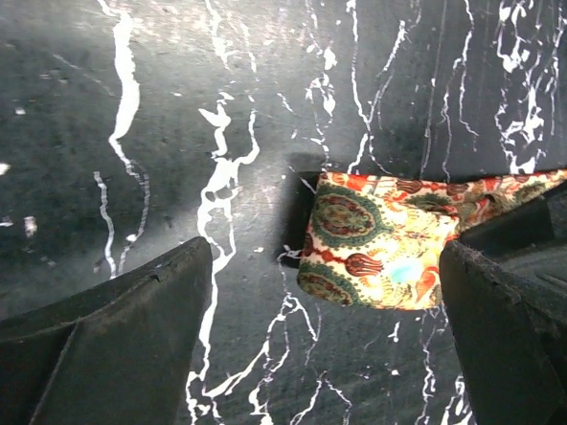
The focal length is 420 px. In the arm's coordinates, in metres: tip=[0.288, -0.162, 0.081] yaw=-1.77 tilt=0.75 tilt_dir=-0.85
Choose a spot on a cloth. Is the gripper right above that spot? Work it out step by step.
Cloth: pixel (384, 223)
Going straight down, the gripper lands at: (258, 199)
Offset right in the picture ≈ 0.044 m
Offset up in the picture ≈ -0.006 m
Picture right, in the arm's axes = (cos(yaw), sin(yaw)) = (cos(-1.77), sin(-1.77)) = (-0.198, -0.980)
Picture up, in the arm's axes = (-sin(yaw), cos(yaw)) = (0.980, -0.198)
Move = offset right × picture right + offset up × picture up = 0.044 × (-0.198, -0.980) + (-0.006) × (0.980, -0.198) = (-0.015, -0.042) m
Target = tip + move = (0.288, -0.162) + (-0.015, -0.042) = (0.273, -0.204) m
Length of the move = √((-0.015)² + (-0.042)²) = 0.045 m
Lined up (within 0.02 m)? 0.045 ≥ 0.02, so no
